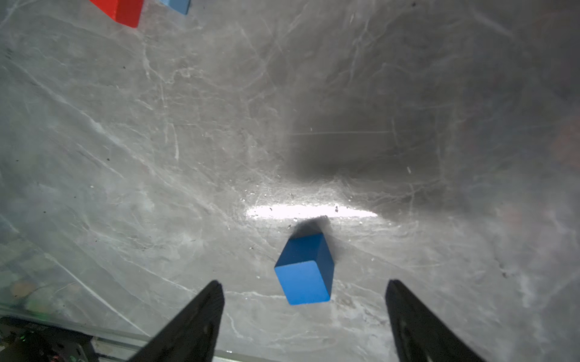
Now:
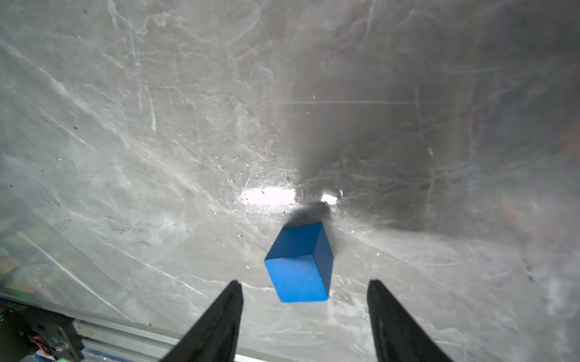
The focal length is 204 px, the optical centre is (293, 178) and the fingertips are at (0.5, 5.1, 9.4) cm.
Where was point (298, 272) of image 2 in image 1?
[303, 278]
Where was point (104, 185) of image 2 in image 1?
[130, 208]
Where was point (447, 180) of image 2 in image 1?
[424, 192]
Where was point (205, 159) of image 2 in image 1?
[221, 182]
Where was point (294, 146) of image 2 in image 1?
[297, 169]
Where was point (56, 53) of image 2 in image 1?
[96, 100]
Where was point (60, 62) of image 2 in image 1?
[99, 106]
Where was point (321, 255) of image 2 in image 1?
[323, 262]
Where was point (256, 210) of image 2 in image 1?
[265, 224]
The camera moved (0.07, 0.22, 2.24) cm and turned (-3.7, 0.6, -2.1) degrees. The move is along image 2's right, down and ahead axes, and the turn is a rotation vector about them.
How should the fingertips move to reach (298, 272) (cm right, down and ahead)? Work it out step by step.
Match in image 1: (303, 278)
Lens distortion: small, but non-square pixels can throw off triangulation
Estimated depth ≈ 10.9 cm
Right of the camera ≈ 0.3 cm
Down from the camera ≈ 4.7 cm
From the fingertips = (right, down, depth) - fingertips = (0.3, 4.7, 10.9) - (0.5, 5.1, 9.4) = (-0.2, -0.4, 1.5) cm
Would the fingertips close on that exact spot? maybe
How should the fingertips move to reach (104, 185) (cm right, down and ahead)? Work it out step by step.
Match in image 1: (130, 208)
Lens distortion: small
With the camera's turn undone = (130, 208) rotated by (3.7, -0.6, 2.1) degrees = (127, 189)
Disparity in x = 127 - 104 = 23 px
Pixels from centre = 127 - 293 = -166 px
Depth = (focal length * move right - pixels from centre * move ahead) / disparity = (204 * 0.07 - (-166) * 2.24) / 23 = (14.28 - (-371.84)) / 23 = 386.12 / 23 = 16.8 cm
Right of the camera = (x - centre x) * depth / focal length = (104 - 293) * 16.8 / 204 = -15.6 cm
Down from the camera = (y - centre y) * depth / focal length = (185 - 178) * 16.8 / 204 = 0.6 cm
From the fingertips = (right, down, depth) - fingertips = (-15.6, 0.6, 16.8) - (0.5, 5.1, 9.4) = (-16.1, -4.5, 7.4) cm
Would the fingertips close on that exact spot? no
